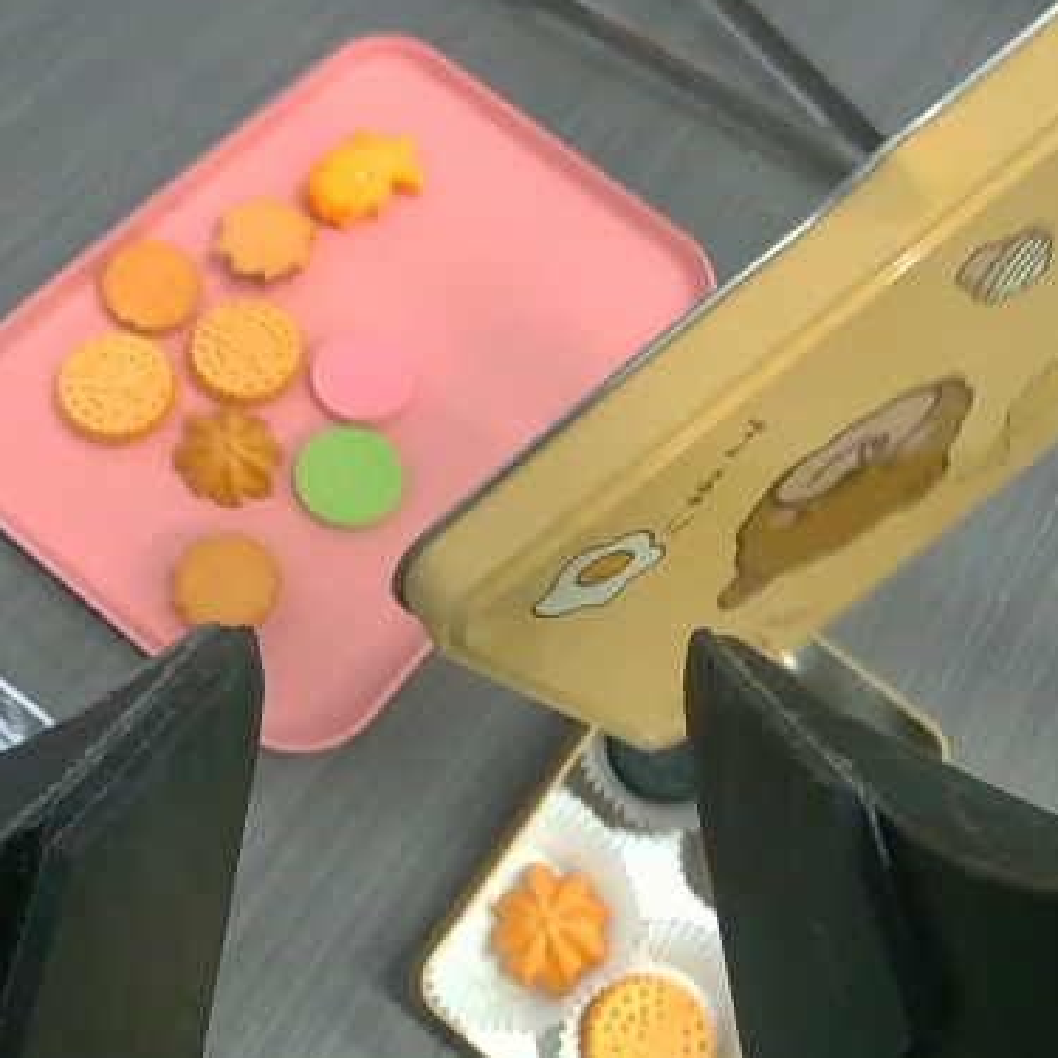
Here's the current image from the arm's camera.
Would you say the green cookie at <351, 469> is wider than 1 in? yes
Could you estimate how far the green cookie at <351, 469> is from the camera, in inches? 17.9 in
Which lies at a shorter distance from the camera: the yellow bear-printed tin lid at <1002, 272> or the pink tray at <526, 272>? the yellow bear-printed tin lid
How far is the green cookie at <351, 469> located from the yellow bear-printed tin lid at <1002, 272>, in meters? 0.323 m
